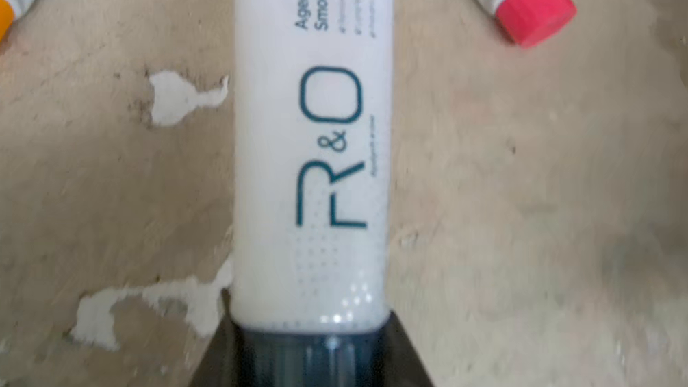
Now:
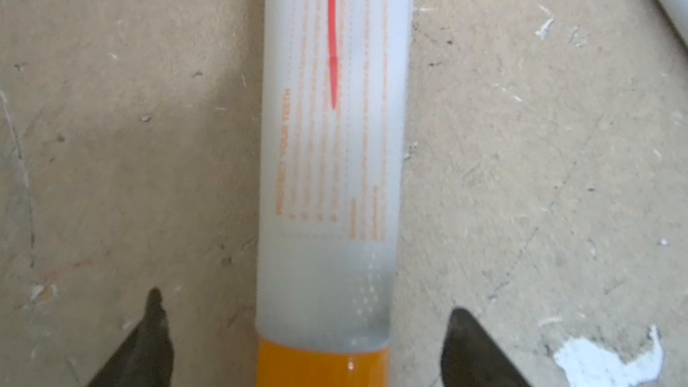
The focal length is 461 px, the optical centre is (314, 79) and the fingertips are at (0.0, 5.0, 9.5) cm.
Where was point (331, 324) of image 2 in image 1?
out of view
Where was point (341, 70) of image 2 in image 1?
out of view
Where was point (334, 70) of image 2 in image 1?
out of view
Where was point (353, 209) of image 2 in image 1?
out of view
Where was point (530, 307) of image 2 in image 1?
[143, 47]
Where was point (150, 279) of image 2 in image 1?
out of view
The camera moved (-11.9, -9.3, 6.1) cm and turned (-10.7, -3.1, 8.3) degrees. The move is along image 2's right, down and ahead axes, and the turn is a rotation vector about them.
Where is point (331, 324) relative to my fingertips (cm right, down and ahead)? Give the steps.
Match in image 1: out of view, so can't triangulate
Depth ≈ 8.9 cm
Right of the camera ≈ 0.3 cm
Down from the camera ≈ 4.5 cm
From the fingertips = (right, down, depth) - fingertips = (0.3, 4.5, 8.9) - (0.0, 5.0, 9.5) = (0.3, -0.5, -0.6) cm
Between the fingers? yes
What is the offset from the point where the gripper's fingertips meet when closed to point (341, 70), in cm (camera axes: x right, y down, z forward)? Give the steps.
Match in image 1: out of view, so can't triangulate
Depth ≈ 10.6 cm
Right of the camera = (x - centre x) × depth / focal length = (341 - 314) × 10.6 / 461 = 0.6 cm
Down from the camera = (y - centre y) × depth / focal length = (70 - 79) × 10.6 / 461 = -0.2 cm
From the fingertips = (right, down, depth) - fingertips = (0.6, -0.2, 10.6) - (0.0, 5.0, 9.5) = (0.6, -5.2, 1.1) cm
Between the fingers? no
